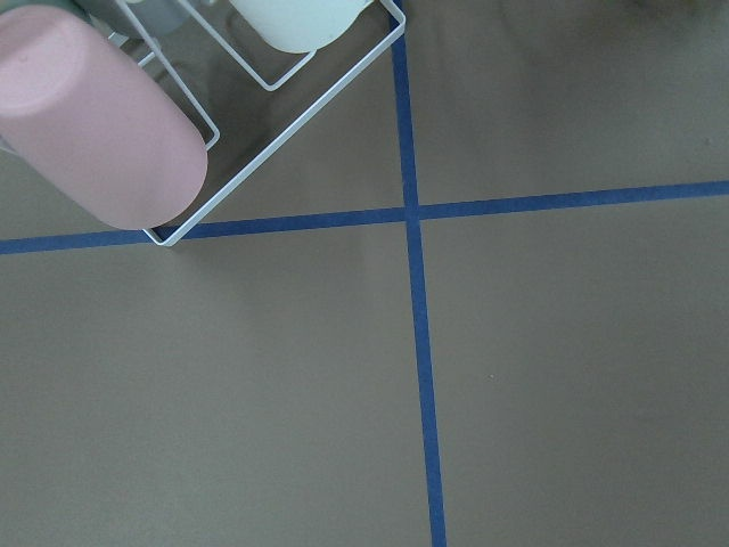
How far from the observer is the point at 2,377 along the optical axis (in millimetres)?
370

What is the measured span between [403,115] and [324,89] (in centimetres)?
5.8

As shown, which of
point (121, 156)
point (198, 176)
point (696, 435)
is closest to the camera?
point (121, 156)

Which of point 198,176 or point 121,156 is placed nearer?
point 121,156

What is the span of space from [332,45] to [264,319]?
196 mm

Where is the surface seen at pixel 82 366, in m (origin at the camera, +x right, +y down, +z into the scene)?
(-0.197, 0.063, 0.369)

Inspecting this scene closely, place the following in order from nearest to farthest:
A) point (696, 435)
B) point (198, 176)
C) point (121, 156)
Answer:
point (121, 156) < point (198, 176) < point (696, 435)

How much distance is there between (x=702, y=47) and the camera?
360 millimetres

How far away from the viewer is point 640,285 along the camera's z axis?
0.359 meters

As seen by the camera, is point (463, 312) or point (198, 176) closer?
point (198, 176)

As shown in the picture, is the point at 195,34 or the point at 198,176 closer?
the point at 198,176

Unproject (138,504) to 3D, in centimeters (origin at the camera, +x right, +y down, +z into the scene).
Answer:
(-15.7, 15.8, 36.7)

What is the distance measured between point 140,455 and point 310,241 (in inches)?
7.46

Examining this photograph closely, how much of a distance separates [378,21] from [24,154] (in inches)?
9.54

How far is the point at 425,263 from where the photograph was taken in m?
0.364

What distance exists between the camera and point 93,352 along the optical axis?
369 millimetres

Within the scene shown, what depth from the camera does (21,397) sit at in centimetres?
37.0

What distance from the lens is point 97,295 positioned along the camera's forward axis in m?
0.369

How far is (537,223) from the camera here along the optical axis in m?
0.362

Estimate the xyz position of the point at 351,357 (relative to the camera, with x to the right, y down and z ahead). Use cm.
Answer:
(-0.9, 5.5, 36.4)

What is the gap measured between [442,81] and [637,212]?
0.525ft

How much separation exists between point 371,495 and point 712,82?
0.366 metres

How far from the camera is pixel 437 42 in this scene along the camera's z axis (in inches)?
14.39
